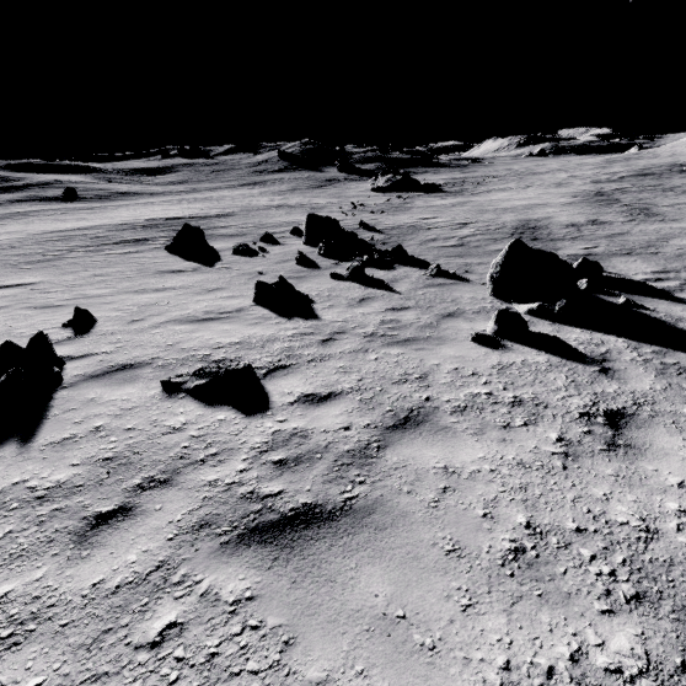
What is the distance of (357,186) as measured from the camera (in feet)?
180

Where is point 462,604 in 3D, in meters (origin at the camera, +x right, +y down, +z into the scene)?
(0.70, 1.50, 2.32)

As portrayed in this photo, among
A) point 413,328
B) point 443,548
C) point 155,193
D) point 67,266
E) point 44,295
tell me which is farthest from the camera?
point 155,193

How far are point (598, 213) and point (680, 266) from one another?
12189 mm

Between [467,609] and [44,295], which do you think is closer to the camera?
[467,609]

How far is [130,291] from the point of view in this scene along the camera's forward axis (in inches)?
415

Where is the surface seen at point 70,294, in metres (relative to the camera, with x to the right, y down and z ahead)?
(-7.09, -1.29, 10.51)

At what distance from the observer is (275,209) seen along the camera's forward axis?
31492 millimetres

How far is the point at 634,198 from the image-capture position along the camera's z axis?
82.4ft

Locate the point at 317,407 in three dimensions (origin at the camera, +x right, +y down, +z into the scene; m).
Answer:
(-0.28, 0.72, 4.53)

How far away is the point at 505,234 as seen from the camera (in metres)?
17.2

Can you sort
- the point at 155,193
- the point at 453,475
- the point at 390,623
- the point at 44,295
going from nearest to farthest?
the point at 390,623, the point at 453,475, the point at 44,295, the point at 155,193

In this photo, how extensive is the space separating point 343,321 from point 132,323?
4120 millimetres

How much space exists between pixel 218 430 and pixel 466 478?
245 centimetres

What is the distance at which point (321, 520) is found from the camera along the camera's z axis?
9.62 feet

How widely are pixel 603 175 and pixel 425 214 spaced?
33.2m

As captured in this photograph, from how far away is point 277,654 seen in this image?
210 centimetres

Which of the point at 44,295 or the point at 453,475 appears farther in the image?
the point at 44,295

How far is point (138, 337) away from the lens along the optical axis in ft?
23.0

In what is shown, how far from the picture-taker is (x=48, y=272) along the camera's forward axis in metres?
13.6

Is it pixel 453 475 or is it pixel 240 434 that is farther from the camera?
pixel 240 434

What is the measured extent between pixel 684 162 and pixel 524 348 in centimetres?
6437

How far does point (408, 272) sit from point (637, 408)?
25.9 feet
